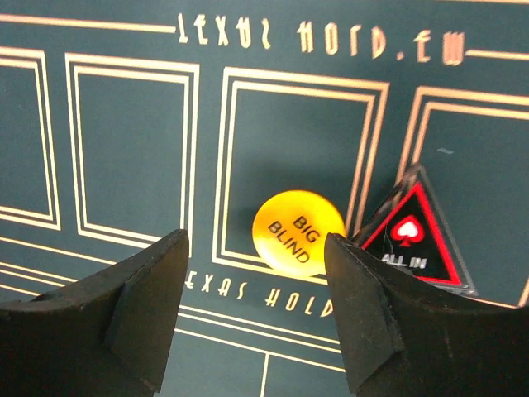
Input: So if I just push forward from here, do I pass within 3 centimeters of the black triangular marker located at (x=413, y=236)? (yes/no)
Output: No.
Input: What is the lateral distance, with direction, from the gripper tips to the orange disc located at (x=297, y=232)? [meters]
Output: Right by 0.021 meters.
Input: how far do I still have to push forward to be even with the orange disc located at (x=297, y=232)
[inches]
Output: Roughly 0.6 inches.
